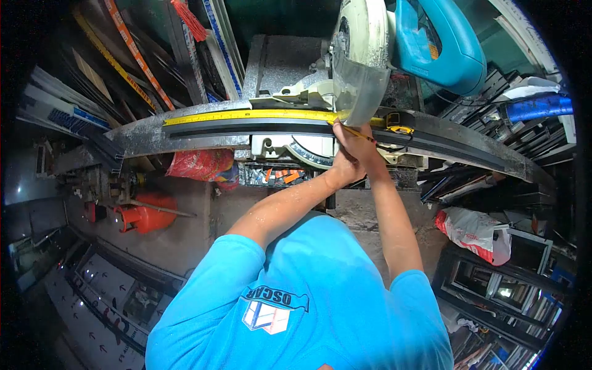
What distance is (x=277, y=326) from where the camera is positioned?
0.169 meters

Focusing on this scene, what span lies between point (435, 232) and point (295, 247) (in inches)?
62.65

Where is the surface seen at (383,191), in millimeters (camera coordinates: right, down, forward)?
(185, -11, 368)

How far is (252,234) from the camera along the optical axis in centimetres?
28.8

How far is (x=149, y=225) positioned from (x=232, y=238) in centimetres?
124.5

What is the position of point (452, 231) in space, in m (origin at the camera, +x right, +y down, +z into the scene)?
(1.255, 0.281, 1.112)

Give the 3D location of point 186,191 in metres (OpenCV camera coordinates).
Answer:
(-0.842, -0.040, 1.298)

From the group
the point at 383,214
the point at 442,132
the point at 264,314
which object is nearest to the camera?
the point at 264,314

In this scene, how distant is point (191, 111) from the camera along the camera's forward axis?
0.508 metres

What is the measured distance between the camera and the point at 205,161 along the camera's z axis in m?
0.902

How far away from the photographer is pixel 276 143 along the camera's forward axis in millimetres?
512

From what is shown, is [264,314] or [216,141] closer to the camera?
[264,314]

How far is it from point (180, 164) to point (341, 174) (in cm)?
78.7

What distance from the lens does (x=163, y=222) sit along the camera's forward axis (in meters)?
1.143

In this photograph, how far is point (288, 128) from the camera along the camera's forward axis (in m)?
0.488

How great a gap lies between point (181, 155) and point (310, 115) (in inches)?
26.39

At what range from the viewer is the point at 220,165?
99.6 centimetres

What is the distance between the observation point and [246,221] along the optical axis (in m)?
0.301

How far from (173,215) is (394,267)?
144.4cm

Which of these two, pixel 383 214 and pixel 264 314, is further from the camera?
pixel 383 214

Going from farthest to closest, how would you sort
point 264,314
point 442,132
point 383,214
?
point 442,132, point 383,214, point 264,314

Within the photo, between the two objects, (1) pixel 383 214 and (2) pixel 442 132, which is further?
(2) pixel 442 132

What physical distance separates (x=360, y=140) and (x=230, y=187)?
1230 millimetres
